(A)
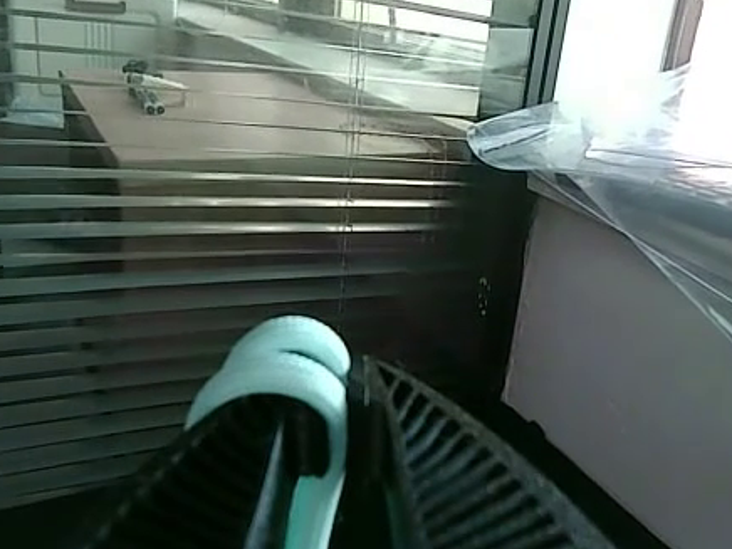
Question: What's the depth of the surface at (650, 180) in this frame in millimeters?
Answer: It's roughly 535 millimetres from the lens.

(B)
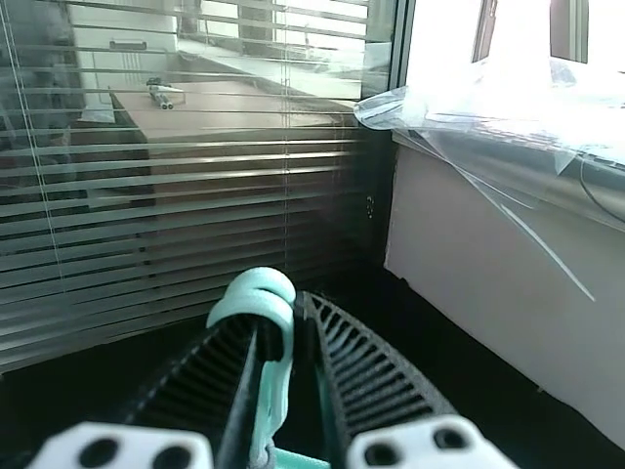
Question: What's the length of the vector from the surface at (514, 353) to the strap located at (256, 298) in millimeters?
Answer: The distance is about 573 millimetres.

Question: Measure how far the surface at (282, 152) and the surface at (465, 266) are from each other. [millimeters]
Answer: My estimate is 319 millimetres.

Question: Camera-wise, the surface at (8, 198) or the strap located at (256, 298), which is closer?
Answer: Should be the strap located at (256, 298).

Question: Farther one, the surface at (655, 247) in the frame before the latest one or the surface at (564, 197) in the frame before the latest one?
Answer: The surface at (564, 197) in the frame before the latest one is further.

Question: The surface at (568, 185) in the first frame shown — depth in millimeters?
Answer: 584 millimetres from the camera.

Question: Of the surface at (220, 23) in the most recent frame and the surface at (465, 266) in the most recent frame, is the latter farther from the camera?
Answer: Yes.

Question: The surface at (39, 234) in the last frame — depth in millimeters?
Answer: Approximately 541 millimetres.

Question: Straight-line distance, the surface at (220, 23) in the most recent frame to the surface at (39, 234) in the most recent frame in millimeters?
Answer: Estimated: 342 millimetres.

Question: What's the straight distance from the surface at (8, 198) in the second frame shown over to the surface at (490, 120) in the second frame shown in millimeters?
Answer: Around 572 millimetres.

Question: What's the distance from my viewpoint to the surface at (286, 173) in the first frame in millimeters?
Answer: Depth: 652 millimetres.

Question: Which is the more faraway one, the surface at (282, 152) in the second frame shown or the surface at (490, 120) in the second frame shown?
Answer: The surface at (282, 152) in the second frame shown is farther.

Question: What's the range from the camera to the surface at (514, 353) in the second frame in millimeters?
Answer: Its depth is about 604 millimetres.

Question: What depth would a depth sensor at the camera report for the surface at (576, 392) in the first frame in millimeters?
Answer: Looks like 717 millimetres.

